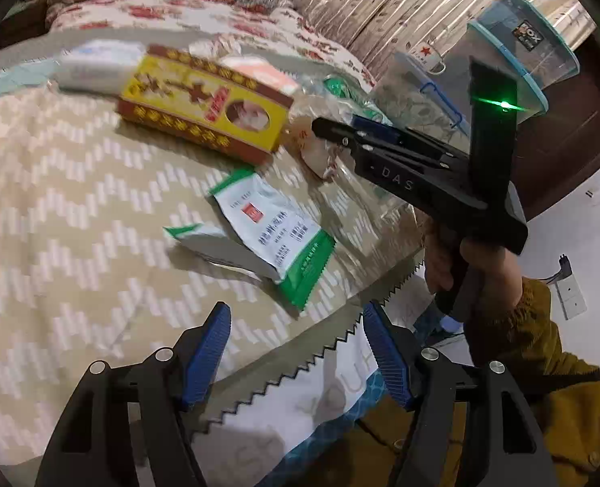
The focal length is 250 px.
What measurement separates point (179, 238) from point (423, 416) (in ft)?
0.418

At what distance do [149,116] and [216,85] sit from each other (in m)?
0.052

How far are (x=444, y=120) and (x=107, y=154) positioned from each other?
0.777 m

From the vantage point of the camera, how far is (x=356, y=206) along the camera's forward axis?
0.841ft

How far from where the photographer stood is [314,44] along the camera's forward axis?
0.988 m

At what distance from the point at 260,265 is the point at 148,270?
0.213ft

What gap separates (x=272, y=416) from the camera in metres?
0.109

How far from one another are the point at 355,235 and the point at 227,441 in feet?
0.643

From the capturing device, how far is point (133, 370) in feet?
0.211

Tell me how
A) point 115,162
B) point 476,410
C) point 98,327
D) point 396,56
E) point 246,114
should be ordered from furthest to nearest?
1. point 396,56
2. point 246,114
3. point 115,162
4. point 98,327
5. point 476,410

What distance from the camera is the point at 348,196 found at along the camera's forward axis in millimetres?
256

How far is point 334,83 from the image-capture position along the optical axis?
1.053 feet

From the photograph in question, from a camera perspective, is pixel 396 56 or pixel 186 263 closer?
pixel 186 263

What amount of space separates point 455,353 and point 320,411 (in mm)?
885

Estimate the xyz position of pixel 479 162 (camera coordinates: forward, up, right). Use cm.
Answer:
(12.2, 5.2, 11.5)

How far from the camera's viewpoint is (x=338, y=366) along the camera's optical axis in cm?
14.8

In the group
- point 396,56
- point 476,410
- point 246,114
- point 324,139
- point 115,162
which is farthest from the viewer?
point 396,56

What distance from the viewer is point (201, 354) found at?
78 millimetres

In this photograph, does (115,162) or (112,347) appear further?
(115,162)

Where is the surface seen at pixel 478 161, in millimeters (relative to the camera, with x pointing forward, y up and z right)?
(123, 53, 114)

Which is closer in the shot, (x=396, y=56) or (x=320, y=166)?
(x=320, y=166)

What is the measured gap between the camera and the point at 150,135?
14.9 cm

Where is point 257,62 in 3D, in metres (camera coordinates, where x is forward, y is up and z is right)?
(0.223, 0.204, -0.047)
